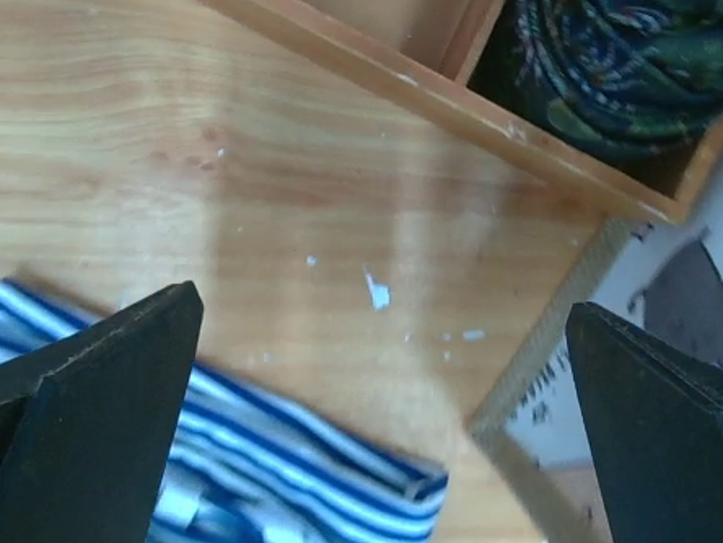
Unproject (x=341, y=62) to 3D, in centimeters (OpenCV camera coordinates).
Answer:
(-0.7, -6.9, 20.6)

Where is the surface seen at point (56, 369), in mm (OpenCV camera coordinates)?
(-45, 14, 96)

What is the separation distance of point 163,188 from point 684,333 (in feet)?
0.59

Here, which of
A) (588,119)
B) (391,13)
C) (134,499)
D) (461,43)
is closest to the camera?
(134,499)

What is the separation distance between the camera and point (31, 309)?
0.22 m

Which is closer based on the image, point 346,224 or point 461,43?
point 461,43

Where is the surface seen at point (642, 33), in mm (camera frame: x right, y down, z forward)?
(80, -67, 173)

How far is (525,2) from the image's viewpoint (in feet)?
0.58

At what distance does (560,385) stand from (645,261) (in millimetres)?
56

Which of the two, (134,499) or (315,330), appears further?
(315,330)

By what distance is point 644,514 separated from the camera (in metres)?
0.10

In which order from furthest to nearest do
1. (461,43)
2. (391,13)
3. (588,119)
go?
(391,13), (461,43), (588,119)

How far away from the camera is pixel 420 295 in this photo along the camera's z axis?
0.25 meters

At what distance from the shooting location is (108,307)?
0.765ft

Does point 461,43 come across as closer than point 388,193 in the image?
Yes

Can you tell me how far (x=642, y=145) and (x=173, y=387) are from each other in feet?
0.48

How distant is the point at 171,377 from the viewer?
0.14 metres

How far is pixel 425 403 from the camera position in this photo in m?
0.26

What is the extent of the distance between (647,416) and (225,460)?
16.7cm

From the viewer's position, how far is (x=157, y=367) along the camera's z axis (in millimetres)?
128

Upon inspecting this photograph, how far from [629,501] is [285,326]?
0.501 ft

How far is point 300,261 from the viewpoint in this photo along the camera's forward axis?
0.24 meters

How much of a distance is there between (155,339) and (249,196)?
0.11 meters
